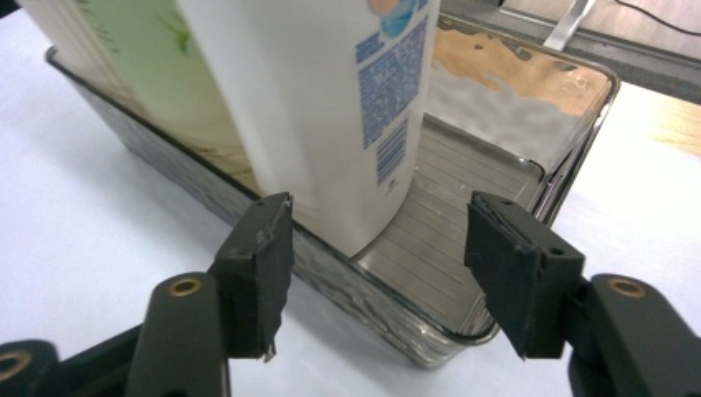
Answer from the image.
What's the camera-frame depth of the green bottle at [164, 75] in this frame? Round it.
13 centimetres.

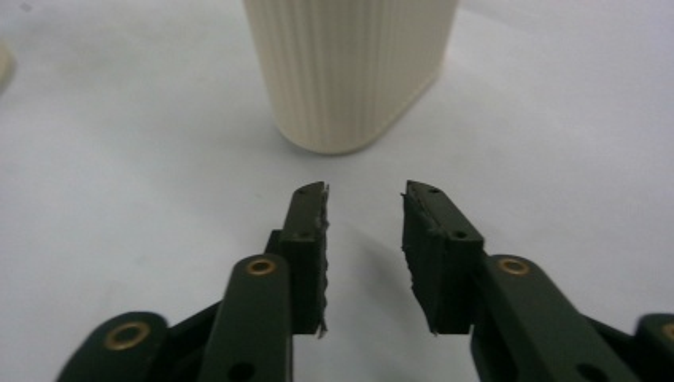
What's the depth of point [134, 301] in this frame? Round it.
12 centimetres.

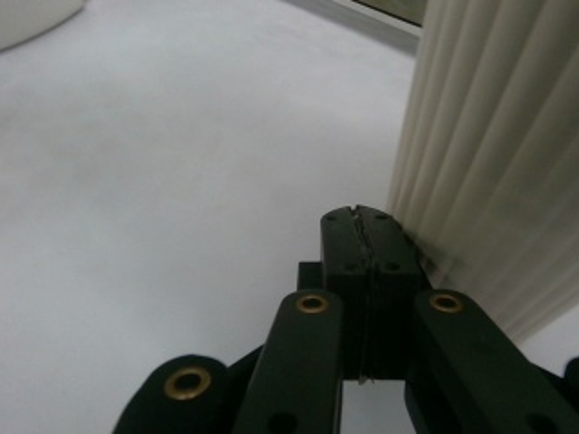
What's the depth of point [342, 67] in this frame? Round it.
20 centimetres.

